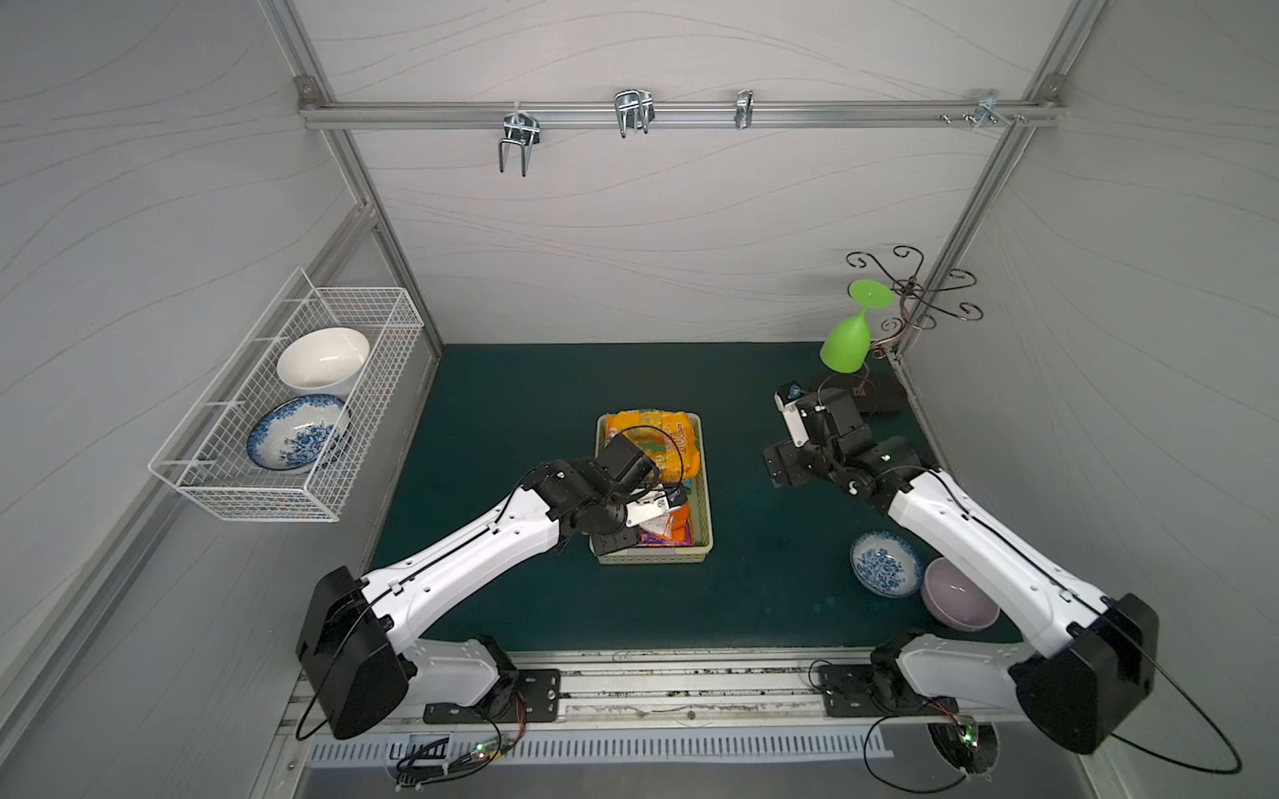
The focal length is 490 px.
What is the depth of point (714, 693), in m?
0.764
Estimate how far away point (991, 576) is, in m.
0.463
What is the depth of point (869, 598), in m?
0.828
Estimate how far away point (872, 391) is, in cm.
113.5
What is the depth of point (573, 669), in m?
0.782
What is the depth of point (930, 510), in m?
0.502
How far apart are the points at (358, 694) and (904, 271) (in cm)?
102.7
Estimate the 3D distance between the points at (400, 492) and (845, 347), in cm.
92.4
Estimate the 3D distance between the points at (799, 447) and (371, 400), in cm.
61.1
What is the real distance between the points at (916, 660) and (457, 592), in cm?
58.0
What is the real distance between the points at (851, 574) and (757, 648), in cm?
20.6
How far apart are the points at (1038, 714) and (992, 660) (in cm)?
7.3
